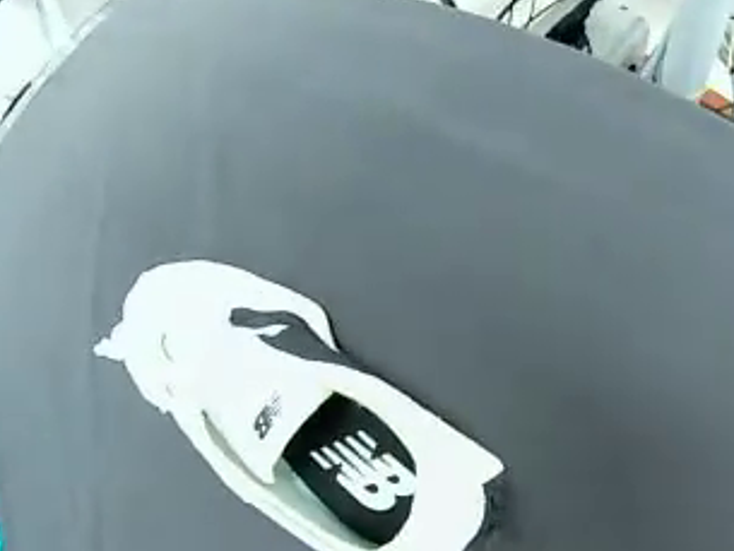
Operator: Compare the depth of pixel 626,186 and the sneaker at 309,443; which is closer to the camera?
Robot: the sneaker at 309,443
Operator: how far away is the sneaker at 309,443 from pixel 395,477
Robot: 5.4 centimeters
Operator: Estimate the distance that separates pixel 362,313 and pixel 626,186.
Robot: 20.2 centimeters
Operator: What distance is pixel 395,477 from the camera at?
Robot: 24.7 centimeters
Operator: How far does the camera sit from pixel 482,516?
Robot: 21.0 centimeters
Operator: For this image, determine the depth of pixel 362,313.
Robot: 33.3 centimeters
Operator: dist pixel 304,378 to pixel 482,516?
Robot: 11.1 centimeters
